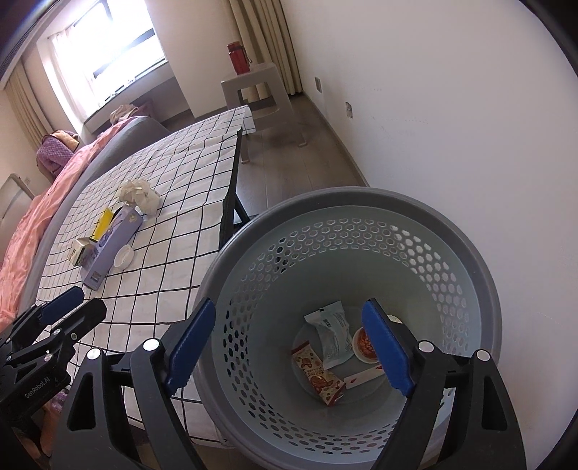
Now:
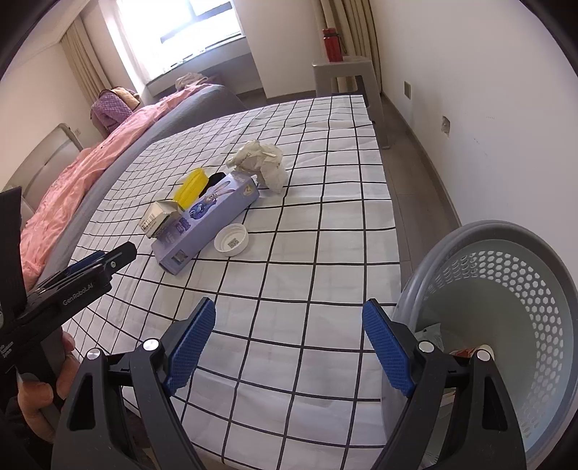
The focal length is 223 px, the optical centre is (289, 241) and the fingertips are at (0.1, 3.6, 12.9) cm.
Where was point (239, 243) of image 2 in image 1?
[126, 258]
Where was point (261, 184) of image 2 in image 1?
[141, 211]
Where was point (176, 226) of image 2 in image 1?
[91, 254]
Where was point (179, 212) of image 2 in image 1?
[92, 243]
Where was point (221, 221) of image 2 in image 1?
[118, 245]
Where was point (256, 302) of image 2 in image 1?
[134, 298]
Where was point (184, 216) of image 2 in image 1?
[96, 246]
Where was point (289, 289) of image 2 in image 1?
[150, 284]
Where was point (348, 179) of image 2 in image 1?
[201, 191]
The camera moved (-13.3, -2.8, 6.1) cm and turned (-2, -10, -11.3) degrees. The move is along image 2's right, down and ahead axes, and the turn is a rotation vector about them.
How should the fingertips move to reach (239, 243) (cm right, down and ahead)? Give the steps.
In image 1: (126, 258)
Lens distortion: too large to triangulate
Estimated depth ≈ 24.5 cm
Right of the camera ≈ -5.7 cm
Down from the camera ≈ 0.1 cm
Offset = (right, down, depth) - fingertips = (-5.7, 0.1, 24.5) - (0.1, 3.6, 12.9) = (-5.8, -3.5, 11.6) cm
Between the fingers? no
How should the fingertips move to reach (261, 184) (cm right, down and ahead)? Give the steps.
In image 1: (141, 211)
Lens distortion: too large to triangulate
Estimated depth ≈ 27.8 cm
Right of the camera ≈ -3.6 cm
Down from the camera ≈ -7.4 cm
Offset = (right, down, depth) - fingertips = (-3.6, -7.4, 27.8) - (0.1, 3.6, 12.9) = (-3.7, -11.0, 14.9) cm
Between the fingers? no
